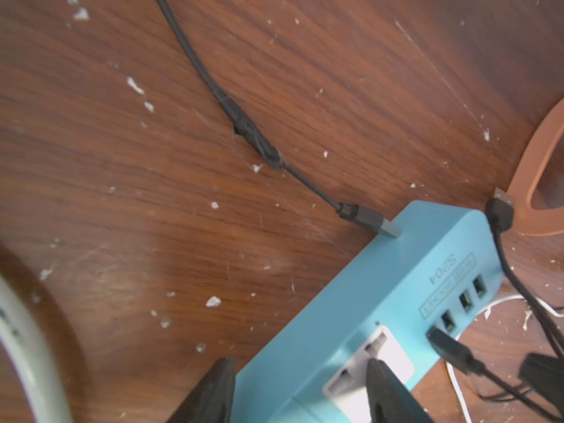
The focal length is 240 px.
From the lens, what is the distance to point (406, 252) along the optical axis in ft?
0.338

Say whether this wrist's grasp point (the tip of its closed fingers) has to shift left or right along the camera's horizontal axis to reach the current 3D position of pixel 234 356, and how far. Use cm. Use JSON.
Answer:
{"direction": "left", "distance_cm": 2.7}

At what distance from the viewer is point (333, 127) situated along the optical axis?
11.4cm

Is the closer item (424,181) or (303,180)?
(303,180)

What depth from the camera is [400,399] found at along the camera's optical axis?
63mm

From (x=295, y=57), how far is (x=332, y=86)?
21 millimetres

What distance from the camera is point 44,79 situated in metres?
0.077

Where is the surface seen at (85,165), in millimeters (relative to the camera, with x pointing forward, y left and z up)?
(82, 63, 14)

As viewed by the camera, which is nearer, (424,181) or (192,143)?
(192,143)

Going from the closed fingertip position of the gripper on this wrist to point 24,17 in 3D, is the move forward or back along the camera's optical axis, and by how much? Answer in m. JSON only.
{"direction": "back", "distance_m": 0.019}

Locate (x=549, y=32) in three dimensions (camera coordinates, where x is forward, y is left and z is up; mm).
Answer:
(160, -190, 119)

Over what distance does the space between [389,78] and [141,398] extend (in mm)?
177

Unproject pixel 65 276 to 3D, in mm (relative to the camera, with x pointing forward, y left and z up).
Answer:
(82, 71, -20)

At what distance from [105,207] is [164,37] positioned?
5.8 centimetres

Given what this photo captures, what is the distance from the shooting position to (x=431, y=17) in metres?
0.128

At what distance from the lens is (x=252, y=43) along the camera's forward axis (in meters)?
0.097

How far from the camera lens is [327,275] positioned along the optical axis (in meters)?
0.120

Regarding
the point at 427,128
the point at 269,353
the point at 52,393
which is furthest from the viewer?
the point at 427,128

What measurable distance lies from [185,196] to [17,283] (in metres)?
0.054

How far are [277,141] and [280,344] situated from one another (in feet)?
0.280

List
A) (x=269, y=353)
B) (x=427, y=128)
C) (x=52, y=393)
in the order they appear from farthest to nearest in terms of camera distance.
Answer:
(x=427, y=128)
(x=269, y=353)
(x=52, y=393)

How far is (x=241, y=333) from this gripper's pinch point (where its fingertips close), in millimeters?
28

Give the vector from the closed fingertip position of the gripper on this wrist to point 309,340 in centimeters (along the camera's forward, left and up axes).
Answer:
(0.6, -0.5, 0.2)

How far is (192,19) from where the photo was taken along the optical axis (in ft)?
0.292

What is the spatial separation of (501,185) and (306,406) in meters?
0.189

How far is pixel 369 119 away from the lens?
122 millimetres
